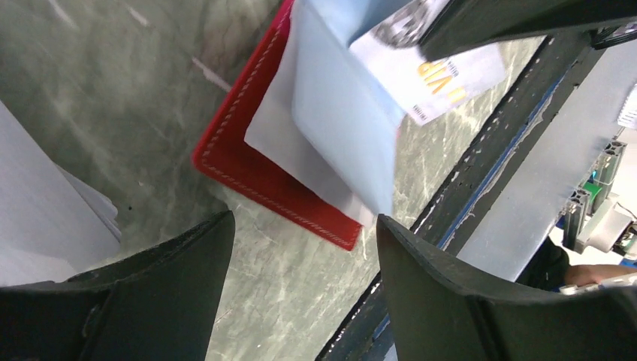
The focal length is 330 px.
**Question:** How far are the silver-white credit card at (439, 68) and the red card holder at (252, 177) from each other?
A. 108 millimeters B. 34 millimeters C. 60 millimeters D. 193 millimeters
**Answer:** A

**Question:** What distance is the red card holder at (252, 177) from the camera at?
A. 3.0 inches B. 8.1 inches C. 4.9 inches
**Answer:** C

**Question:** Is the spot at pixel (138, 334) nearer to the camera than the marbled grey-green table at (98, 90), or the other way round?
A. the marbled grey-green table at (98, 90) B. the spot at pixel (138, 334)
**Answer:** B

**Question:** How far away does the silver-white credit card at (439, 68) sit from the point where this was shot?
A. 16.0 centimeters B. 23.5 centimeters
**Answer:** A

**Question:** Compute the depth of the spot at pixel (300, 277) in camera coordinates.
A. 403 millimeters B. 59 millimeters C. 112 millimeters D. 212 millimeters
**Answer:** D

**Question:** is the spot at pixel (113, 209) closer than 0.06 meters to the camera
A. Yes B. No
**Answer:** B

